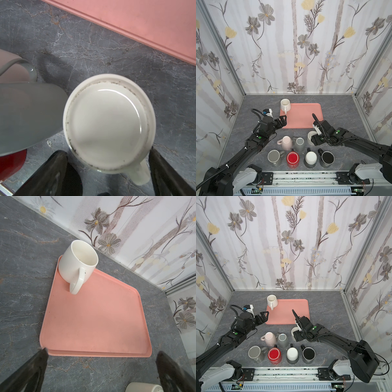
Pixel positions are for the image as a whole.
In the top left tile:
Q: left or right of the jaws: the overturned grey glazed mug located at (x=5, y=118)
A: left
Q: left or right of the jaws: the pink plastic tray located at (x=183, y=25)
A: right
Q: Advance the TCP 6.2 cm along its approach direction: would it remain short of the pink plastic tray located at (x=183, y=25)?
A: yes
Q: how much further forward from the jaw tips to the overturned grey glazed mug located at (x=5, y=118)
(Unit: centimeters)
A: ~1.4 cm
